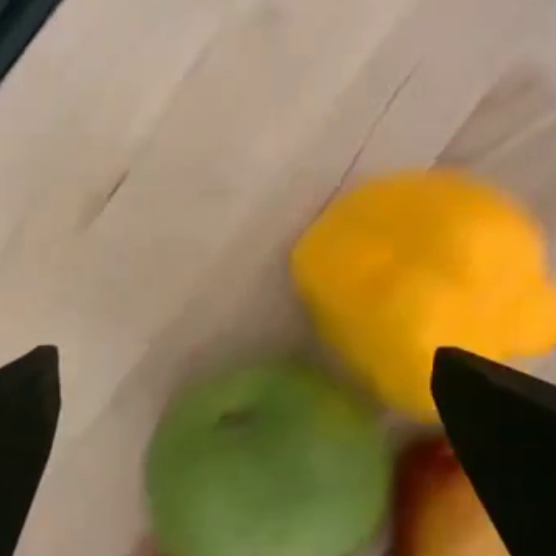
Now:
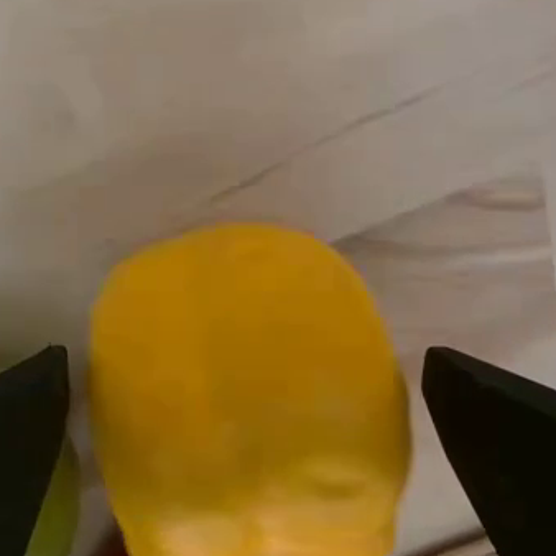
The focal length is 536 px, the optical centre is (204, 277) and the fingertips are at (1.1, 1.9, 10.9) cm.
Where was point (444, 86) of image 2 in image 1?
[426, 53]
